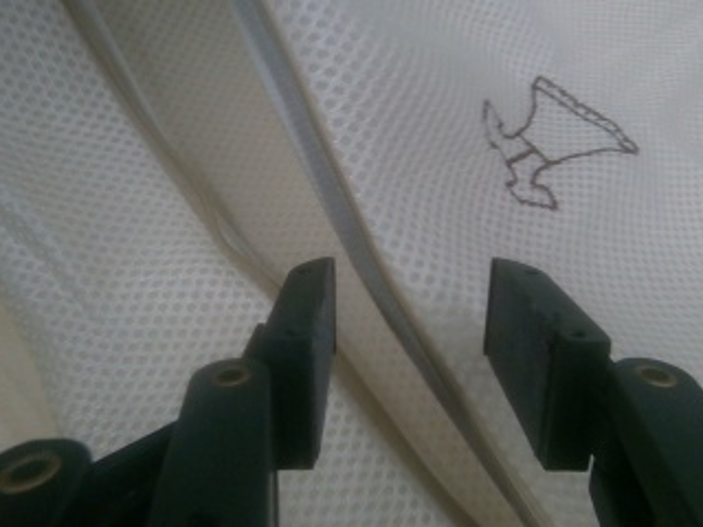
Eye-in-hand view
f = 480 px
What's the range from the camera to the spot at pixel (97,157) in mm?
approx. 174 mm
Determine the distance from the spot at pixel (548,438) to the spot at pixel (53,405). In mm, please.
approx. 133 mm
I'd like the distance from the camera to the spot at pixel (594,99). In mm, please.
approx. 219 mm
From this vantage point, how far off is the spot at pixel (231,220) in mm?
approx. 177 mm
Find which of the spot at pixel (550,345) and the spot at pixel (644,189) lies farther from the camera.
the spot at pixel (644,189)
The spot at pixel (548,438) — depth in mm?
approx. 74 mm
What's the range from the camera to the spot at pixel (53,405) in mm?
approx. 138 mm
